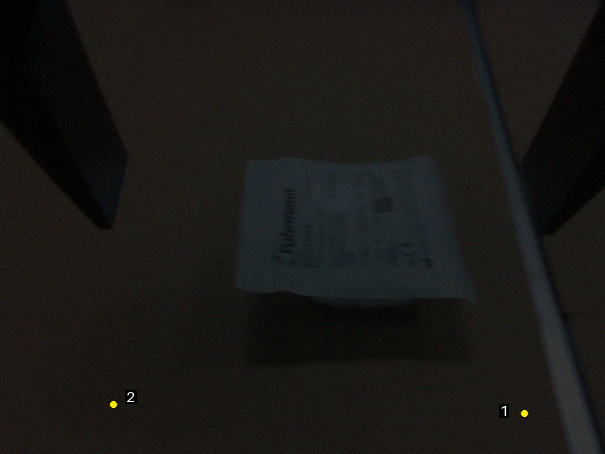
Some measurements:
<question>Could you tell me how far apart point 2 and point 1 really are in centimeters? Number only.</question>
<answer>15.0</answer>
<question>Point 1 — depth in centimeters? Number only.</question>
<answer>21.0</answer>
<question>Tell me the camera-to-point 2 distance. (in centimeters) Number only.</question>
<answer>22.0</answer>
